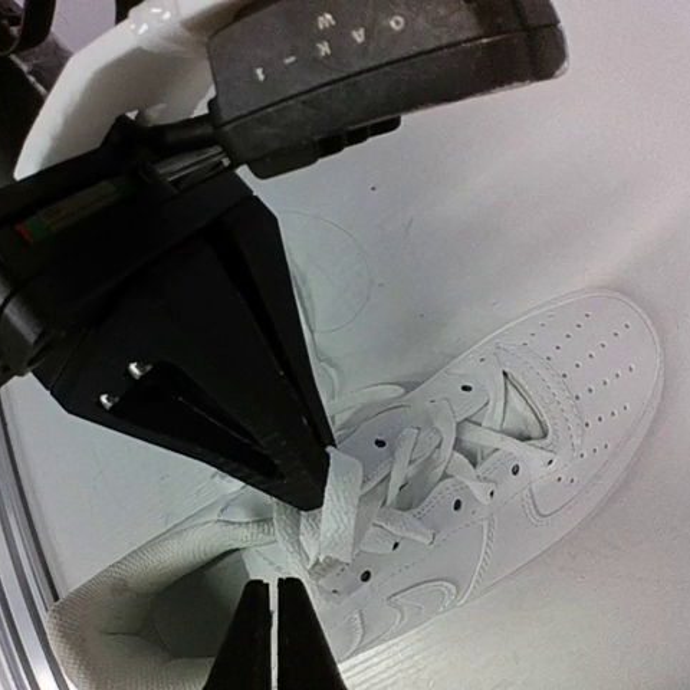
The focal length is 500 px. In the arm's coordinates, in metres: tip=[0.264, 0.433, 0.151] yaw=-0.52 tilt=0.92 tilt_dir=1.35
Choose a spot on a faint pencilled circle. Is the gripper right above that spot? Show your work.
Faint pencilled circle: at (332, 272)
Going straight down, the gripper lands at: (344, 577)
Gap right in the picture: about -0.022 m
Gap up in the picture: about 0.166 m
Picture right, in the arm's axes = (cos(yaw), sin(yaw)) = (cos(-0.52), sin(-0.52)) = (0.868, -0.497)
Picture up, in the arm's axes = (-sin(yaw), cos(yaw)) = (0.497, 0.868)
Move = gap right * picture right + gap up * picture up = -0.022 * (0.868, -0.497) + 0.166 * (0.497, 0.868) = (0.063, 0.155) m
Target = tip + move = (0.264, 0.433) + (0.063, 0.155) = (0.327, 0.588) m
Distance to move = sqrt(0.063^2 + 0.155^2) = 0.167 m
Lined up (within 0.02 m)? 0.167 >= 0.02, so no
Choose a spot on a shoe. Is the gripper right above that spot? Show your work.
Shoe: at (466, 473)
Going straight down, the gripper lands at: (344, 577)
Gap right in the picture: about 0.039 m
Gap up in the picture: about 0.031 m
Picture right, in the arm's axes = (cos(yaw), sin(yaw)) = (cos(-0.52), sin(-0.52)) = (0.868, -0.497)
Picture up, in the arm's axes = (-sin(yaw), cos(yaw)) = (0.497, 0.868)
Move = gap right * picture right + gap up * picture up = 0.039 * (0.868, -0.497) + 0.031 * (0.497, 0.868) = (0.049, 0.008) m
Target = tip + move = (0.264, 0.433) + (0.049, 0.008) = (0.313, 0.441) m
Distance to move = sqrt(0.049^2 + 0.008^2) = 0.050 m
Lined up (within 0.02 m)? 0.050 >= 0.02, so no
